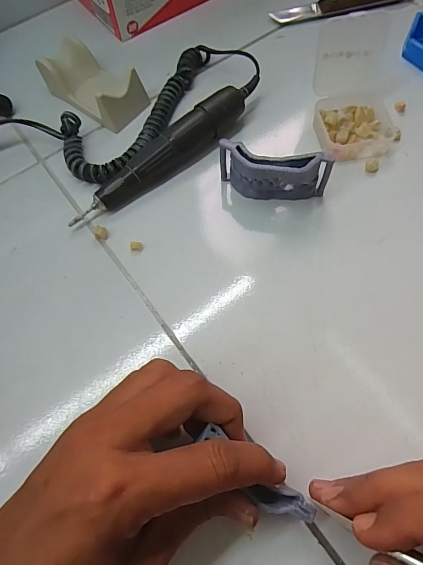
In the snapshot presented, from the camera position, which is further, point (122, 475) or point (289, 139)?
point (289, 139)

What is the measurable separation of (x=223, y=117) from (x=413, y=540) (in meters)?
0.290

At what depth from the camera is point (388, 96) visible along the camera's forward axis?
1.062ft

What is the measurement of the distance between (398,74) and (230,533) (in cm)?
39.0

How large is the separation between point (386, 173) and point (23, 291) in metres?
0.335

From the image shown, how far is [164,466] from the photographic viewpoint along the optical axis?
15.5 centimetres

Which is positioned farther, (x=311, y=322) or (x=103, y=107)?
(x=103, y=107)

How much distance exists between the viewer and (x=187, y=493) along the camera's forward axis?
0.154m

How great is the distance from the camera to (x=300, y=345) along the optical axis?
0.244m

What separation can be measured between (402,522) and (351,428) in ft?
0.257

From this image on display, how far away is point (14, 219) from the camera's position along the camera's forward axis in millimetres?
327

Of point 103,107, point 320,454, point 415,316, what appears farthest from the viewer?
point 103,107

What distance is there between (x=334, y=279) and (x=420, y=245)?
0.233ft

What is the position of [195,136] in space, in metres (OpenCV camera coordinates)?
(-0.013, -0.117, 0.295)

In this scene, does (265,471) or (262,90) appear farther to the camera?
(262,90)

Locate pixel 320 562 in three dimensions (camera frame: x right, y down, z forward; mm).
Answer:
(58, 150, 197)

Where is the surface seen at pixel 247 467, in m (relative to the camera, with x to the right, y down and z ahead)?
(0.016, 0.084, 0.168)

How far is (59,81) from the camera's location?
328 mm

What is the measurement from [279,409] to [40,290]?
0.253 m

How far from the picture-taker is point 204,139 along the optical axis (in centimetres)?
30.0

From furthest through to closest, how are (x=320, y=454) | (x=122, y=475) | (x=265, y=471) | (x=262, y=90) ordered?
(x=262, y=90), (x=320, y=454), (x=265, y=471), (x=122, y=475)

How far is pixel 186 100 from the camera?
1.120ft

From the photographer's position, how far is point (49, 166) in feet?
1.041
